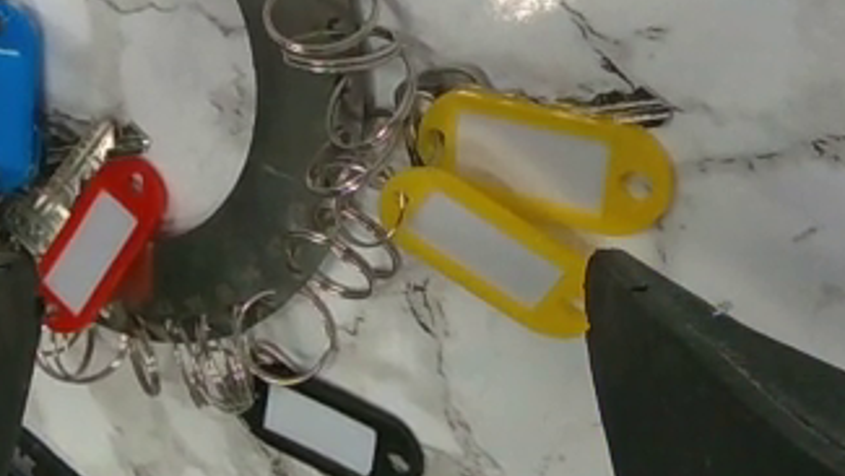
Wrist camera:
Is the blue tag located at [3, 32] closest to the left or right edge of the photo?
Left.
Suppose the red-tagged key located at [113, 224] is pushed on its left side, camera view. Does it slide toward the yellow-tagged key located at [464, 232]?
Yes.
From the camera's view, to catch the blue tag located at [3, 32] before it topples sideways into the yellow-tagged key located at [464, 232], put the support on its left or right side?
Right.
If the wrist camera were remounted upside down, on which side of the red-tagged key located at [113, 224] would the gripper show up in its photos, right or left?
Left.
